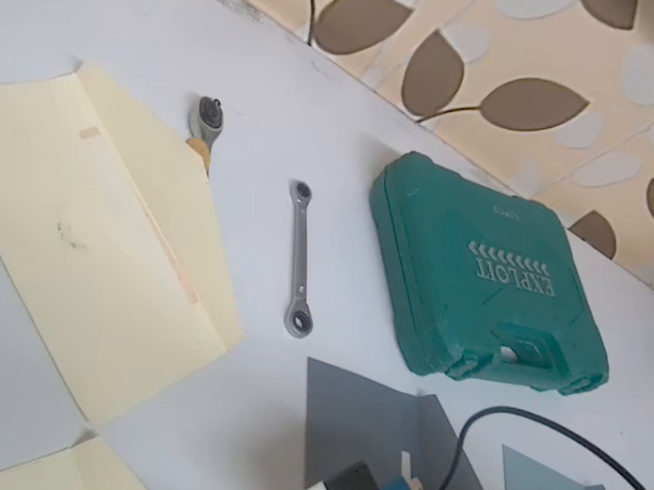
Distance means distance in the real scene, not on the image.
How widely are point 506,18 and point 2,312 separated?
0.552m

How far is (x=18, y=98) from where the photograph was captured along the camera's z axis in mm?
417

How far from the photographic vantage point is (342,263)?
54.2 cm

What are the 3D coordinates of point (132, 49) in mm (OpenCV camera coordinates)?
(-159, -148, 504)

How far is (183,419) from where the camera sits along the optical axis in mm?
386

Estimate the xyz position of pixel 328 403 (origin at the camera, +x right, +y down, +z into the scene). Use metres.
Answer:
(0.000, 0.111, 0.465)

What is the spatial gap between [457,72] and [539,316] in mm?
274

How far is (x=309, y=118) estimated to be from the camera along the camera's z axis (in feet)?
1.999

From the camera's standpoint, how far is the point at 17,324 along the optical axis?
34.9 cm

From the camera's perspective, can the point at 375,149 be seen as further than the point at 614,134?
No

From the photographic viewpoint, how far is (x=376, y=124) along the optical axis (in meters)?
0.680

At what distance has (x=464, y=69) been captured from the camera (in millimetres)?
717

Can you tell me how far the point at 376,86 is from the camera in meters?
0.737

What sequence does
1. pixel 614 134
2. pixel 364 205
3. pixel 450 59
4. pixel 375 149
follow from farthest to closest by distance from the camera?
pixel 614 134, pixel 450 59, pixel 375 149, pixel 364 205

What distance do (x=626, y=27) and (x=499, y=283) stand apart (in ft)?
0.970

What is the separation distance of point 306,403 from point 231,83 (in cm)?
27.5

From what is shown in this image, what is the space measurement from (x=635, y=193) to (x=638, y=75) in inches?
6.94

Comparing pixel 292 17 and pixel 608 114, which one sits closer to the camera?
pixel 292 17

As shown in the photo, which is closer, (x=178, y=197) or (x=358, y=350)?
(x=178, y=197)

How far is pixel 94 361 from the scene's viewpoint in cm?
36.7

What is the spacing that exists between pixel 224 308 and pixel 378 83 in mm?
384

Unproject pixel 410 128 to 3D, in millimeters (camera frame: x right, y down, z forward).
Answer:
(91, -121, 721)

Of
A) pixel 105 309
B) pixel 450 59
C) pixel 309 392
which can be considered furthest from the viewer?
pixel 450 59
